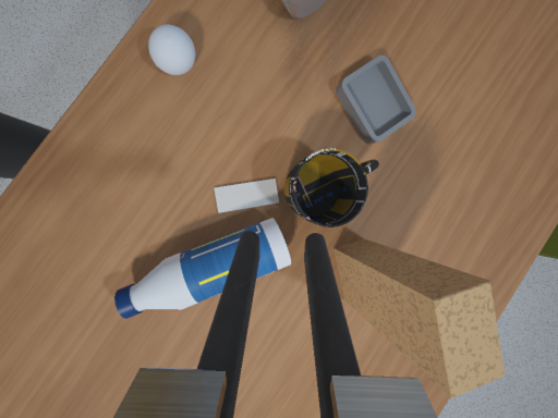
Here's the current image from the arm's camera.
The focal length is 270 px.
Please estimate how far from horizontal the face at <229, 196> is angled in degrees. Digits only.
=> 0
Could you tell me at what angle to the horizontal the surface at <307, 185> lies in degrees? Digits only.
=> 0
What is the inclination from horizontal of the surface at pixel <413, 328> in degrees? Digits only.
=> 90
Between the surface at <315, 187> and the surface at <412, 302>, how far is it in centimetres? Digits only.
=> 16
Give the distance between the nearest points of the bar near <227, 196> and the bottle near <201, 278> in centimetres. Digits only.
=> 2
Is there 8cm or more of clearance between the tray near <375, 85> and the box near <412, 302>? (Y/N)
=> Y
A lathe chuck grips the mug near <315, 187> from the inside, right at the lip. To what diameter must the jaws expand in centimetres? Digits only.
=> 7
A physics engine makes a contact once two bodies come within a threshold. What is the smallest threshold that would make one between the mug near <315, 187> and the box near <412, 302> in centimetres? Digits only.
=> 4
